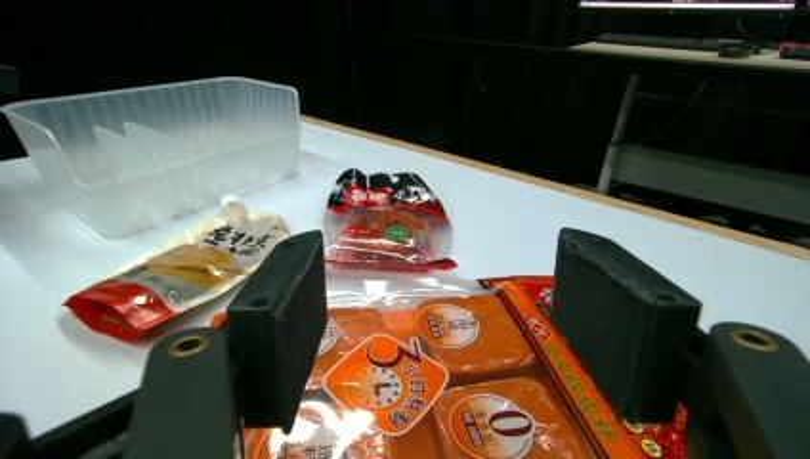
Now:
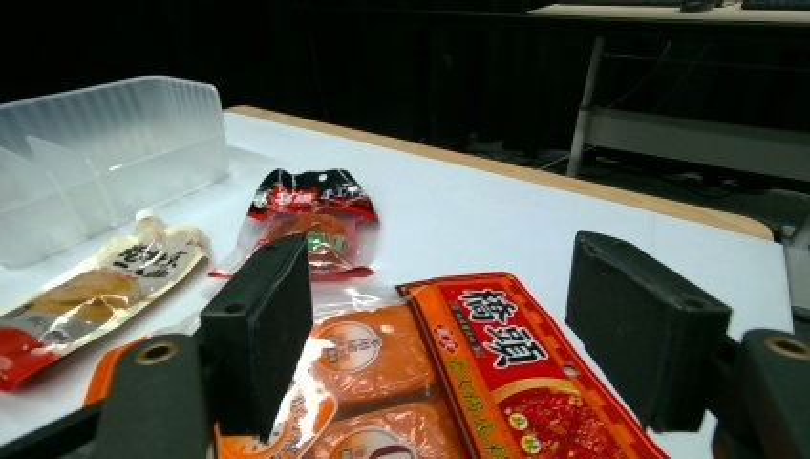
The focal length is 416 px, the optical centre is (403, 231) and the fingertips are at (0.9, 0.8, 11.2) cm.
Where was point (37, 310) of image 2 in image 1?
[152, 272]
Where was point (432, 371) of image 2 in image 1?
[532, 353]
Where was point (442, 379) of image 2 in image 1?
[543, 361]
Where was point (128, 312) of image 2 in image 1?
[229, 283]
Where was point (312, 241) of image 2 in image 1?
[396, 233]
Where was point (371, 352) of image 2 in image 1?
[471, 332]
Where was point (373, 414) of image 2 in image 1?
[483, 384]
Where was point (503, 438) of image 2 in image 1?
[607, 417]
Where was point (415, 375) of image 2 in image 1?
[516, 355]
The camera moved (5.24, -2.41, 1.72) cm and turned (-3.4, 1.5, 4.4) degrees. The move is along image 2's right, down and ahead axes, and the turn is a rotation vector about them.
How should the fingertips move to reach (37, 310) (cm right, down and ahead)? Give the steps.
In image 1: (152, 272)
Lens distortion: small
Corrected for the turn = (152, 272) rotated by (3.4, -1.5, -4.4) degrees = (141, 267)
Shift in x = 141 - 37 = 104 px
Pixels from centre = 141 - 403 = -262 px
Depth = (focal length * move right - pixels from centre * move ahead) / shift = (416 * 5.24 - (-262) * 1.72) / 104 = (2179.84 - (-450.64)) / 104 = 2630.48 / 104 = 25.3 cm
Right of the camera ≈ -22.5 cm
Down from the camera ≈ 4.9 cm
From the fingertips = (right, down, depth) - fingertips = (-22.5, 4.9, 25.3) - (0.9, 0.8, 11.2) = (-23.4, 4.1, 14.1) cm
Would the fingertips close on that exact spot? no
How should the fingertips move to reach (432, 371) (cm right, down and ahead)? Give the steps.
In image 1: (532, 353)
Lens distortion: small
Corrected for the turn = (532, 353) rotated by (3.4, -1.5, -4.4) degrees = (526, 316)
Shift in x = 526 - 432 = 94 px
Pixels from centre = 526 - 403 = 123 px
Depth = (focal length * move right - pixels from centre * move ahead) / shift = (416 * 5.24 - 123 * 1.72) / 94 = (2179.84 - 211.56) / 94 = 1968.28 / 94 = 20.9 cm
Right of the camera = (x - centre x) * depth / focal length = (432 - 403) * 20.9 / 416 = 1.5 cm
Down from the camera = (y - centre y) * depth / focal length = (371 - 231) * 20.9 / 416 = 7.0 cm
From the fingertips = (right, down, depth) - fingertips = (1.5, 7.0, 20.9) - (0.9, 0.8, 11.2) = (0.6, 6.2, 9.7) cm
Would the fingertips close on that exact spot? no
